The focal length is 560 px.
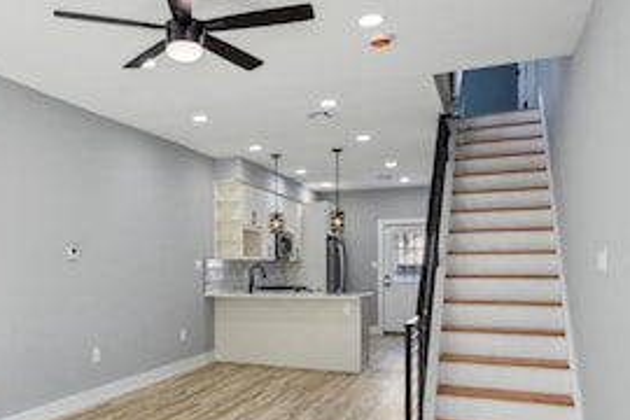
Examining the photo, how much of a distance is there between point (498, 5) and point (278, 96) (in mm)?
1988

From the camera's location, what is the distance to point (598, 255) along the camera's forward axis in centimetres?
344

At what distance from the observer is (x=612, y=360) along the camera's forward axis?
3.04 metres

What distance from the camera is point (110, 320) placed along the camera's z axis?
5.15 metres

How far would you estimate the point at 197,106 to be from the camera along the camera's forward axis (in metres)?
5.23

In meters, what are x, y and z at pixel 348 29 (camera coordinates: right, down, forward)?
(0.15, -1.13, 3.88)

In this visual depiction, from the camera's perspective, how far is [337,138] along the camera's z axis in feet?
23.2

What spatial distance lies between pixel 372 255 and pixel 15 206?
7.99m

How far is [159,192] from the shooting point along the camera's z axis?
6233 millimetres

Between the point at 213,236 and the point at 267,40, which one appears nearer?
the point at 267,40

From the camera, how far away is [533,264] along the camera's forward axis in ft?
16.7

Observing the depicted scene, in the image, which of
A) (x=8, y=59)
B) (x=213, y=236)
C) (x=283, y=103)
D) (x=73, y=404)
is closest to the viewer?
(x=8, y=59)

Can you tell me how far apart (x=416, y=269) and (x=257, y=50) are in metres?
7.62

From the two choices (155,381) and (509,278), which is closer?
(509,278)

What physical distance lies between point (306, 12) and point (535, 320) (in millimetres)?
3074

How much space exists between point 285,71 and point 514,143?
330 centimetres

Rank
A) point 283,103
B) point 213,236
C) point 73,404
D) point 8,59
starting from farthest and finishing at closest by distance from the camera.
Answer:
point 213,236, point 283,103, point 73,404, point 8,59

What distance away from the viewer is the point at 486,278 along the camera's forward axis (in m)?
4.95

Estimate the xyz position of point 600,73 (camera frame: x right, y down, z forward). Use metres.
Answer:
(1.44, -0.69, 3.51)

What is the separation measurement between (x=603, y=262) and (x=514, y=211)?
97.8 inches

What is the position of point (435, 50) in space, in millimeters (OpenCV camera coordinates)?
(756, -1087, 4380)

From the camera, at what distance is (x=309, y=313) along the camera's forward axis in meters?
6.91

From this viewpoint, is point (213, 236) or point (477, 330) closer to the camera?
point (477, 330)
